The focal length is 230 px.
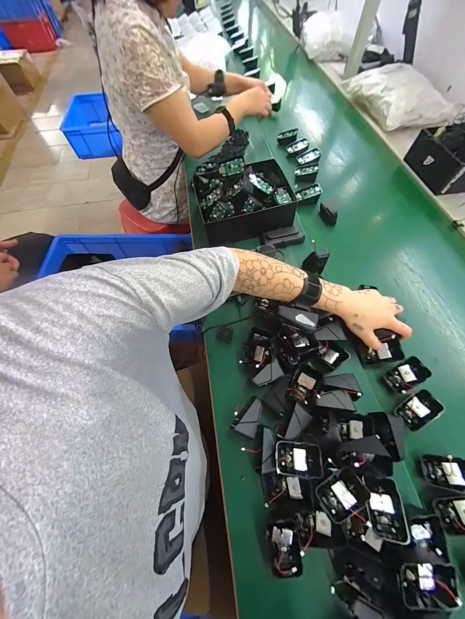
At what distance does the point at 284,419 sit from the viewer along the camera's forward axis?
0.409 metres

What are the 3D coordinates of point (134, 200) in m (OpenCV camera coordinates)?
(-0.401, -0.443, 0.926)

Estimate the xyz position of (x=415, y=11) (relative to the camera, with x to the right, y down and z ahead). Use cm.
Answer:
(66.2, -108.1, 82.5)

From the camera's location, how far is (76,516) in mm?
146

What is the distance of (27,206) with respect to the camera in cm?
182.3

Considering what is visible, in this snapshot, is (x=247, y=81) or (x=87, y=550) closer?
(x=87, y=550)

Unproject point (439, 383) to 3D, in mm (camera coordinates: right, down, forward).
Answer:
(375, 134, 412)

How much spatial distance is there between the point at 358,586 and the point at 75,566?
37.8 cm

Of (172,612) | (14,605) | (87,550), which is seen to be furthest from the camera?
(172,612)

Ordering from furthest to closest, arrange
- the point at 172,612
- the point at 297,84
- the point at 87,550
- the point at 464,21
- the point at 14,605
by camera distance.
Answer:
the point at 297,84, the point at 464,21, the point at 172,612, the point at 87,550, the point at 14,605

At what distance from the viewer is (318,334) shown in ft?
1.430

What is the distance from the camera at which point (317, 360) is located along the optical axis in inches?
17.16

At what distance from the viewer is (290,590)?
374 millimetres

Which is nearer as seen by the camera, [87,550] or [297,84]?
[87,550]

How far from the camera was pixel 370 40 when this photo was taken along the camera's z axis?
42.97 inches

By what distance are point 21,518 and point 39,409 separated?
57mm

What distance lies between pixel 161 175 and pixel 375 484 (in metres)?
1.000

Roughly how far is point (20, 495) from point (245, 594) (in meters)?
0.508

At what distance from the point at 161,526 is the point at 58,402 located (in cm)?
16.7

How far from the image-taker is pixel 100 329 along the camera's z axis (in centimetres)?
18.8

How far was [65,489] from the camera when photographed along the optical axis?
0.476ft

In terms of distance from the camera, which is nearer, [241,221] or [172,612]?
[172,612]

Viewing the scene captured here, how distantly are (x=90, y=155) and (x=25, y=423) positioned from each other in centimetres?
154.0
